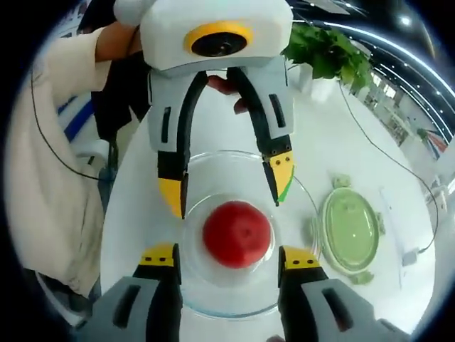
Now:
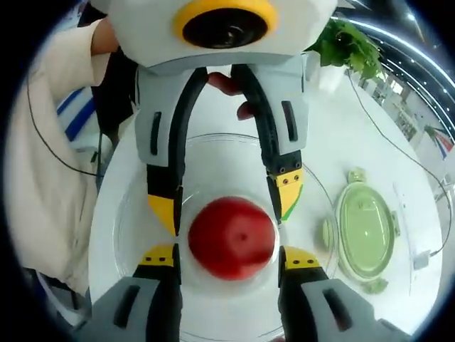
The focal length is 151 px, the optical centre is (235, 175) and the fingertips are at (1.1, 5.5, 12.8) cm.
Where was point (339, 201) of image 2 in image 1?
[325, 204]
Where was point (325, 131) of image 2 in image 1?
[314, 141]
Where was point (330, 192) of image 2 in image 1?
[316, 197]
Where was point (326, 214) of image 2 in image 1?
[312, 214]
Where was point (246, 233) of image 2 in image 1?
[247, 228]
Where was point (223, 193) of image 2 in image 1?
[224, 198]
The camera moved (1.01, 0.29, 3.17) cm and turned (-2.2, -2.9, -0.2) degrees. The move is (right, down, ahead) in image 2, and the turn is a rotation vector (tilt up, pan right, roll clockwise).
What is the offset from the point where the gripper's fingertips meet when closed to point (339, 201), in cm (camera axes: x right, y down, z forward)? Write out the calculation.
Same point in image 1: (325, 204)
Lens distortion: too large to triangulate
Depth by eye: about 17.4 cm
Right of the camera: about 14.6 cm
Down from the camera: about 3.5 cm
Offset = (right, down, depth) - fingertips = (14.6, 3.5, 17.4) - (1.1, 5.5, 12.8) = (13.5, -2.0, 4.6) cm
If I closed now, would that point be between the fingertips? no
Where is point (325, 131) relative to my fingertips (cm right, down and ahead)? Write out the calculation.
Same point in image 1: (314, 141)
Lens distortion: too large to triangulate
Depth by eye: about 26.1 cm
Right of the camera: about 18.5 cm
Down from the camera: about -9.1 cm
Offset = (right, down, depth) - fingertips = (18.5, -9.1, 26.1) - (1.1, 5.5, 12.8) = (17.4, -14.6, 13.3) cm
If I closed now, would that point be between the fingertips? no
